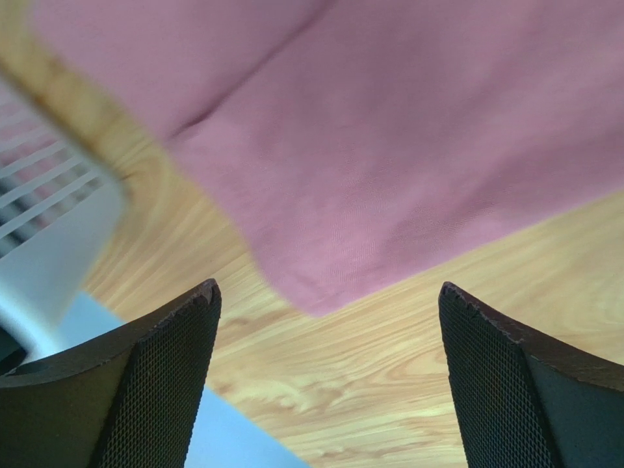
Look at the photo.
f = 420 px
* **the white basket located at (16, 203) L/R of the gripper:** left
* **the white basket distance along gripper axis:** 46 millimetres
